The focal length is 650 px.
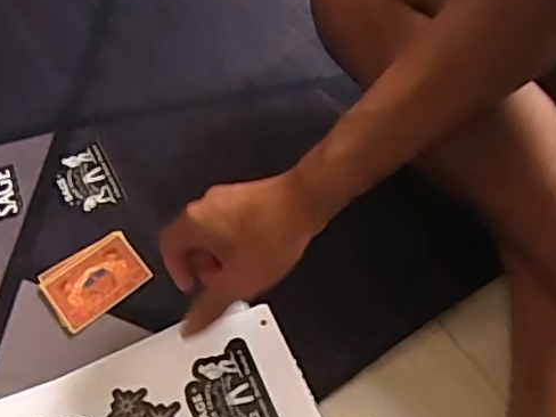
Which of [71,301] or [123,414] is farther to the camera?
[71,301]

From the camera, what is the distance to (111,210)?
0.584 metres

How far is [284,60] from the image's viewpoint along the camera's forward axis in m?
0.644

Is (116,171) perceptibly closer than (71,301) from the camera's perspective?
No

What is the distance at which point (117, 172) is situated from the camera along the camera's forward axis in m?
0.601

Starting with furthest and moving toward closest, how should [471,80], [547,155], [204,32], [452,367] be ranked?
[204,32], [452,367], [547,155], [471,80]

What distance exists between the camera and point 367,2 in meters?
0.480

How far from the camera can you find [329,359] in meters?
0.570

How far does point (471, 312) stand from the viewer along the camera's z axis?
53.0 centimetres

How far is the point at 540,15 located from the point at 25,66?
0.473 m

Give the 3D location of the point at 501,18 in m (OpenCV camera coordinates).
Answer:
(0.130, -0.110, 0.386)

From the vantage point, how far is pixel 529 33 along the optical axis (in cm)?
38.9

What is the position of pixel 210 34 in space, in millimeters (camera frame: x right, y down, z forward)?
(-70, -177, 666)

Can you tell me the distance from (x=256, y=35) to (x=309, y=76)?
7.9 cm

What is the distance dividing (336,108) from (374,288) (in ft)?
0.577

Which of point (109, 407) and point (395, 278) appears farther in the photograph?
point (395, 278)

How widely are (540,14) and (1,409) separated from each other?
17.60 inches

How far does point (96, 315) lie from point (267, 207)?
21.2 centimetres

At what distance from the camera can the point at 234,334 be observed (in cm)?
49.1

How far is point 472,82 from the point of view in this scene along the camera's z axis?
399 millimetres

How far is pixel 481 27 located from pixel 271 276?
0.646ft

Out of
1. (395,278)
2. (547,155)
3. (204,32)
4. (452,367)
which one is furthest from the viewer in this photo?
(204,32)

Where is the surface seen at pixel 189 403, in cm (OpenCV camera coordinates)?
(-6.4, 14.1, 46.4)
